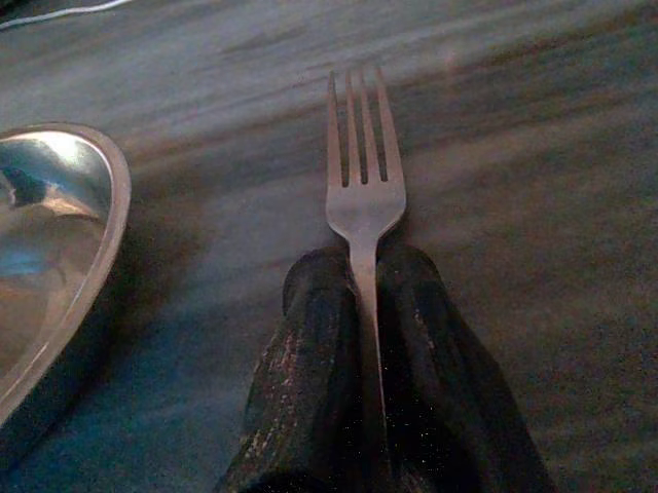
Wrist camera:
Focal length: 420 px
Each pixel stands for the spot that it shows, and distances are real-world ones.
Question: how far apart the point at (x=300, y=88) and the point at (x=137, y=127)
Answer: 76 millimetres.

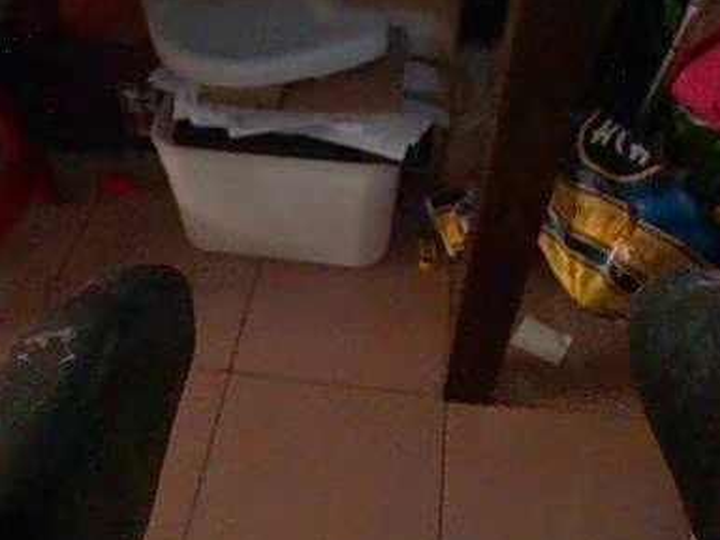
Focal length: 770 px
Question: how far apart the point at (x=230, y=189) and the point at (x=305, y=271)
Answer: 170 millimetres.

